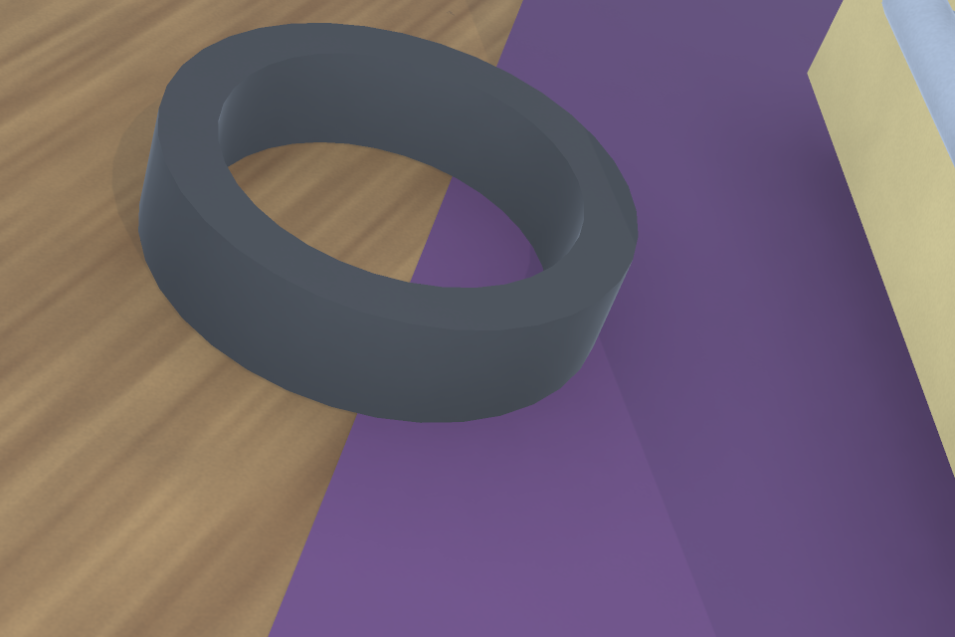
### How broad is the roll of tape at (x=350, y=311)?
Options: 4.0 centimetres | 9.4 centimetres | 14.4 centimetres | 6.2 centimetres
9.4 centimetres

### Guess how far the roll of tape at (x=350, y=311) is from the lens.
Options: 29.0 centimetres | 13.7 centimetres
29.0 centimetres

